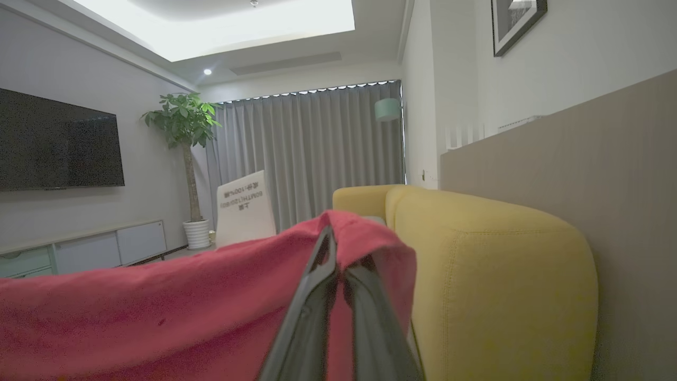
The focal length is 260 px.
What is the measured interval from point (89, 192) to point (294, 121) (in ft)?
8.460

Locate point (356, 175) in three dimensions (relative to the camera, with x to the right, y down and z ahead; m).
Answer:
(0.269, -0.542, 3.890)

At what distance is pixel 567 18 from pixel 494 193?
25.16 inches

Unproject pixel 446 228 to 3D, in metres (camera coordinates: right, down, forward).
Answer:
(0.239, 0.038, 0.576)

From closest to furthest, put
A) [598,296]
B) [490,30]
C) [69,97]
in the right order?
[598,296] < [490,30] < [69,97]

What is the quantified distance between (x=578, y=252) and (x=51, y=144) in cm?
325.5

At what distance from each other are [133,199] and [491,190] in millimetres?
3386

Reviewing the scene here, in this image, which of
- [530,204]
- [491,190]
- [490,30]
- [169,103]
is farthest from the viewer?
[169,103]

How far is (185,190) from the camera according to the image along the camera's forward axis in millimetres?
3619

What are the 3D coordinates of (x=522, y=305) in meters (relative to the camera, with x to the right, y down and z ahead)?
(0.342, 0.175, 0.475)

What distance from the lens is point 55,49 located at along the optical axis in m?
2.119

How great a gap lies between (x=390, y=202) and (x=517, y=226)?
1.550 meters

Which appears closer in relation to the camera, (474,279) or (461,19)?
(474,279)

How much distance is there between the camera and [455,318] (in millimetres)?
511

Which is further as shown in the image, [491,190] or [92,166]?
[92,166]

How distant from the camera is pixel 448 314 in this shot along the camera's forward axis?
20.45 inches

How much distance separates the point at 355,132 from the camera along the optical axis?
12.548 feet

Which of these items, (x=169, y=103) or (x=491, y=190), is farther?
(x=169, y=103)

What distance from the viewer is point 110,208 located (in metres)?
2.563

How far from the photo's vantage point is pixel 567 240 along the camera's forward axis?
47.0 cm

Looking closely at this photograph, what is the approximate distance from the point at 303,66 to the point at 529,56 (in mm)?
3213

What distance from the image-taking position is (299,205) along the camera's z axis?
4054mm

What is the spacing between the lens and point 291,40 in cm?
298.3
